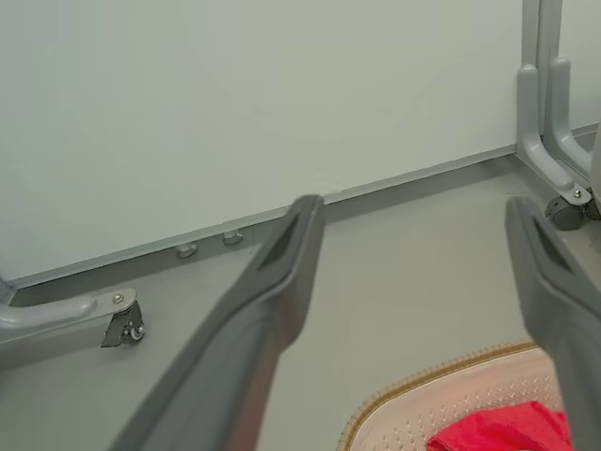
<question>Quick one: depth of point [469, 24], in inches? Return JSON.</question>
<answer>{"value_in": 30.2}</answer>
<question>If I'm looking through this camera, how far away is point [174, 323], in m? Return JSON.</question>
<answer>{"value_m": 0.883}</answer>
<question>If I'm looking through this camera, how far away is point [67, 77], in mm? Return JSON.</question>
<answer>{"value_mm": 767}</answer>
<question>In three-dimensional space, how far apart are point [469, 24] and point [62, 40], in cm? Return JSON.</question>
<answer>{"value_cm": 64.4}</answer>
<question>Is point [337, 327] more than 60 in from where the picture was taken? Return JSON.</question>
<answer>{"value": false}</answer>
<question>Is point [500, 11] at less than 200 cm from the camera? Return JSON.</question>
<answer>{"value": true}</answer>
